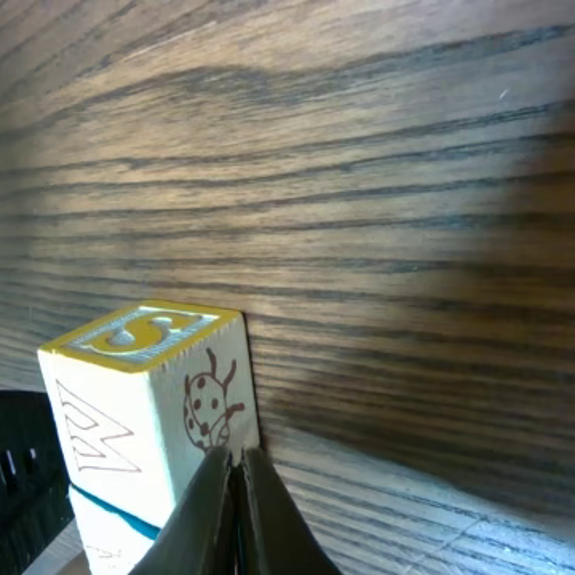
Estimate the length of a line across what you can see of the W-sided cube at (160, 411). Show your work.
Physical size: about 3.8 cm
Endpoints: (61, 437), (251, 388)
Size in pixels = sqrt((251 - 61)^2 + (437 - 388)^2) = 196 px
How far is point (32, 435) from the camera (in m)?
0.110
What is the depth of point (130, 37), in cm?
10.0
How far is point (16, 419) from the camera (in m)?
0.108
